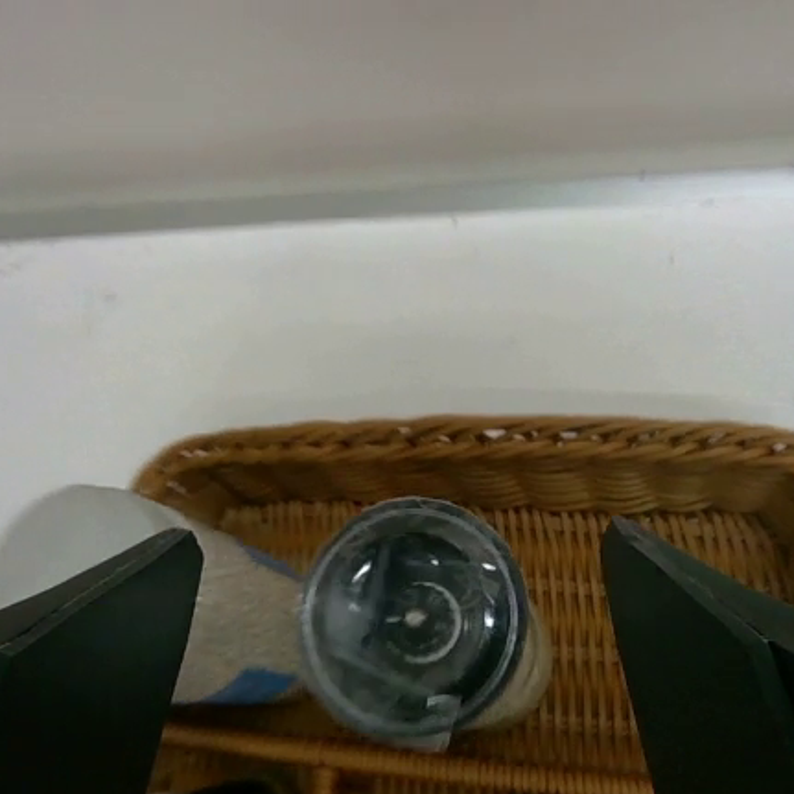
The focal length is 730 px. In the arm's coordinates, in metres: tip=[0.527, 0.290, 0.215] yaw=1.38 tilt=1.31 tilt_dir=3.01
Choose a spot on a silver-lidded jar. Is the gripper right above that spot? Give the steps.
Silver-lidded jar: at (426, 645)
Going straight down, the gripper lands at: (445, 591)
Offset right in the image ≈ -0.006 m
Offset up in the image ≈ -0.013 m
Image right, in the arm's axes = (cos(yaw), sin(yaw)) = (cos(1.38), sin(1.38)) = (0.190, 0.982)
Image up, in the arm's axes = (-sin(yaw), cos(yaw)) = (-0.982, 0.190)
Move = offset right · image right + offset up · image up = -0.006 · (0.190, 0.982) + (-0.013) · (-0.982, 0.190) = (0.012, -0.008) m
Goal = tip + move = (0.527, 0.290) + (0.012, -0.008) = (0.539, 0.282) m
Distance to move = √(0.012² + (-0.008)²) = 0.014 m
Lined up (within 0.02 m)? 0.014 < 0.02, so yes
